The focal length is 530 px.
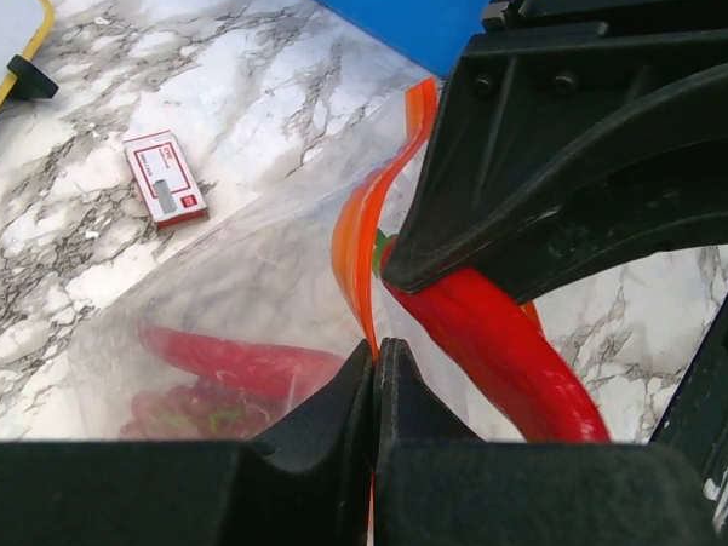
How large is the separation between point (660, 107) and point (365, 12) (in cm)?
42.1

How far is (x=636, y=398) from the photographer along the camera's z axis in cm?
38.7

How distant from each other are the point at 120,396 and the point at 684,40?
335 mm

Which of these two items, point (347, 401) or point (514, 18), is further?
point (514, 18)

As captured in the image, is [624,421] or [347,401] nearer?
[347,401]

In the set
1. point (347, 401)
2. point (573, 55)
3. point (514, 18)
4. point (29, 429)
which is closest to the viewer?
point (347, 401)

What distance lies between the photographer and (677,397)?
394mm

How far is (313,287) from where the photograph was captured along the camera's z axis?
1.221 ft

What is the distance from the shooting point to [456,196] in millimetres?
164

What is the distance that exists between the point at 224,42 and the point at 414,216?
377 mm

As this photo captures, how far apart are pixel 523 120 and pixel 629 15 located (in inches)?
1.53

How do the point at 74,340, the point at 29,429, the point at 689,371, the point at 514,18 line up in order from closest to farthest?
the point at 514,18 → the point at 29,429 → the point at 74,340 → the point at 689,371

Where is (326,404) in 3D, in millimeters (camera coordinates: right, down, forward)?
(-7, 24, 97)

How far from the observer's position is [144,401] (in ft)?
1.070

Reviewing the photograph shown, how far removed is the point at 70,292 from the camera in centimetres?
35.7

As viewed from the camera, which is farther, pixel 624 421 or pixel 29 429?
pixel 624 421

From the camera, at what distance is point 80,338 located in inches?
13.58

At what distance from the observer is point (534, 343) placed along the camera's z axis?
0.485 feet

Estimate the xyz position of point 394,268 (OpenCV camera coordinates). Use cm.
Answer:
(1.0, -0.1, 16.8)

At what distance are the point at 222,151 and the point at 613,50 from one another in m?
0.341

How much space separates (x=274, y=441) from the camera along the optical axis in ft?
0.258

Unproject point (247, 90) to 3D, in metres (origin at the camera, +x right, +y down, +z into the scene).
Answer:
(-0.097, -0.154, 0.453)

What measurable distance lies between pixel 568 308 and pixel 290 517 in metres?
0.404
